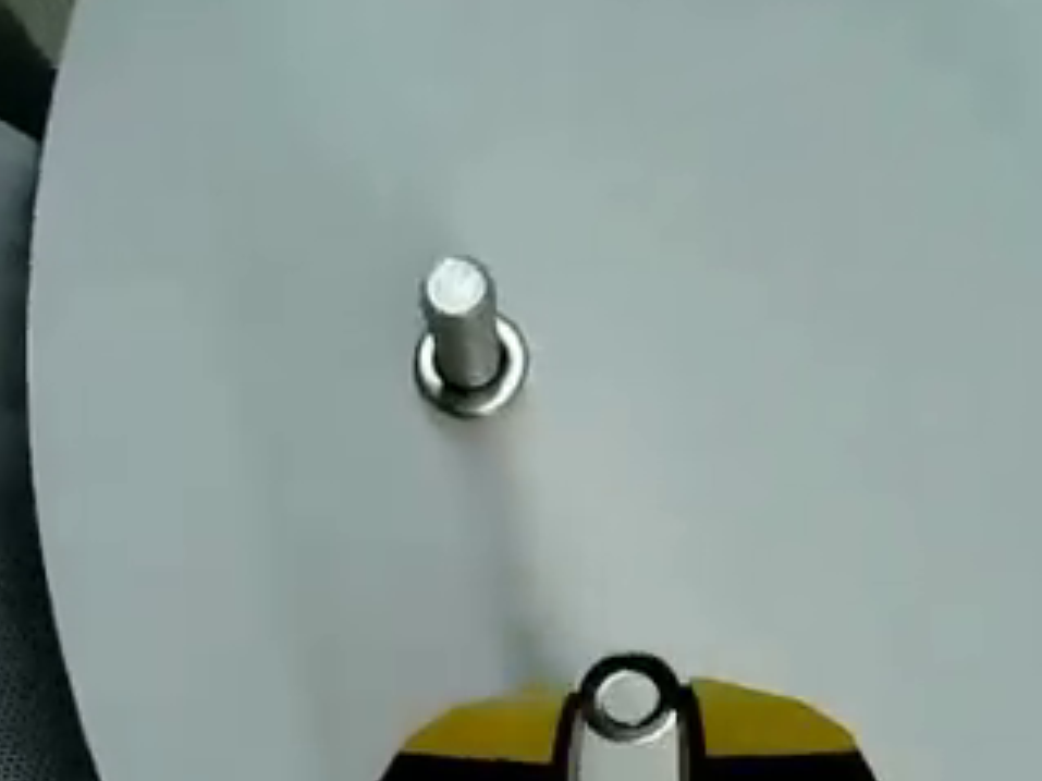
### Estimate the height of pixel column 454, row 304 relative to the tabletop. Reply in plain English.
It's 0.07 meters up.

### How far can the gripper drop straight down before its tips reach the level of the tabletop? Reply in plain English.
The tips are 0.08 meters up.

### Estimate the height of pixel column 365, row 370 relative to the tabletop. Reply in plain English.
Its height is 0.00 meters.

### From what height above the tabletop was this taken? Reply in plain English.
It's 0.22 meters up.

